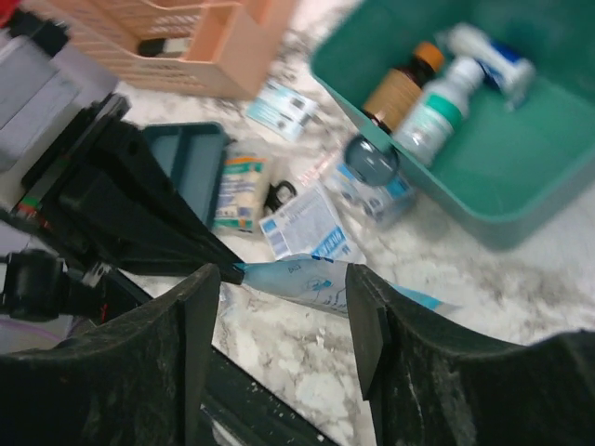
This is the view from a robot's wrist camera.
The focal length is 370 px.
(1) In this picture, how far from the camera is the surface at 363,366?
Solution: ~0.113 m
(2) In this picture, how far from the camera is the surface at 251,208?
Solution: ~0.427 m
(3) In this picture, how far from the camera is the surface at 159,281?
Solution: ~0.518 m
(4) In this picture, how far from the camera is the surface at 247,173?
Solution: ~0.442 m
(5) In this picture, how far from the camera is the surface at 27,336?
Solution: ~0.634 m
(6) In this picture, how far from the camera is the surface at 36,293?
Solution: ~0.456 m
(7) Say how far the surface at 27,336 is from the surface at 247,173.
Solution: ~0.525 m
